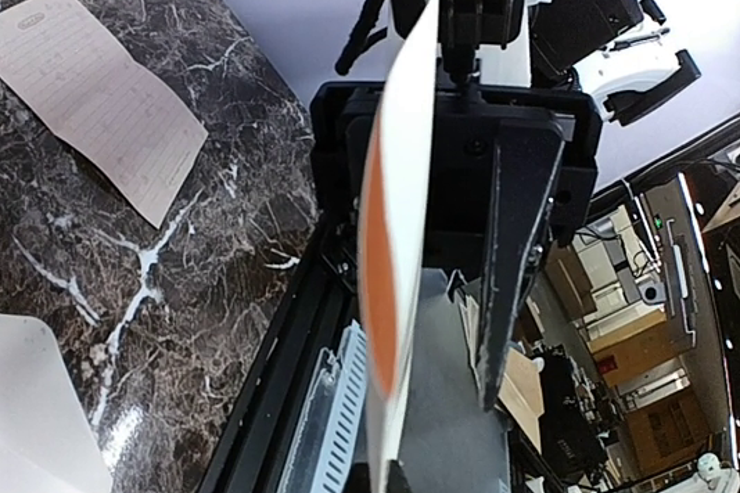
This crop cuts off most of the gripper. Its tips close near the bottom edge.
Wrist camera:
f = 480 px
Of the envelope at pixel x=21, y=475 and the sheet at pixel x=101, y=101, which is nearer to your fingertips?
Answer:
envelope
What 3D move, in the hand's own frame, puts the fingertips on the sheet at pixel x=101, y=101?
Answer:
20.8 cm to the left, 4.6 cm up, 26.9 cm forward
